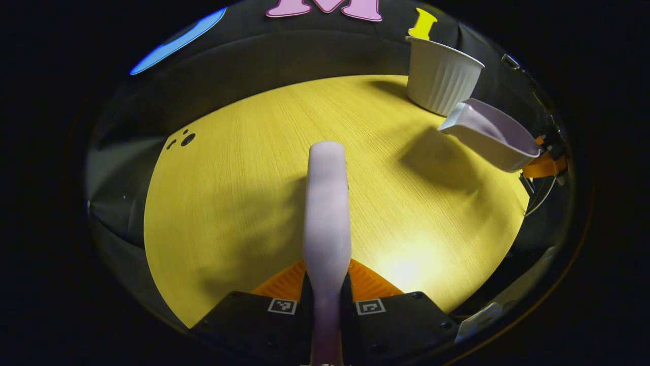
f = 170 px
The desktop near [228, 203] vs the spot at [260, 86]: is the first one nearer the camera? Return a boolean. true
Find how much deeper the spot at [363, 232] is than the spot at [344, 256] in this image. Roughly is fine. about 2 in
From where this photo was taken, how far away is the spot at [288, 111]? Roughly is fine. about 12 in
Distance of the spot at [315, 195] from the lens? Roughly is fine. about 5 in
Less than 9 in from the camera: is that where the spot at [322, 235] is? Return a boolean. true
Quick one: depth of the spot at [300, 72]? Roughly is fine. about 14 in
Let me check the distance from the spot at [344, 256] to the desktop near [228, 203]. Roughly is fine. about 6 in
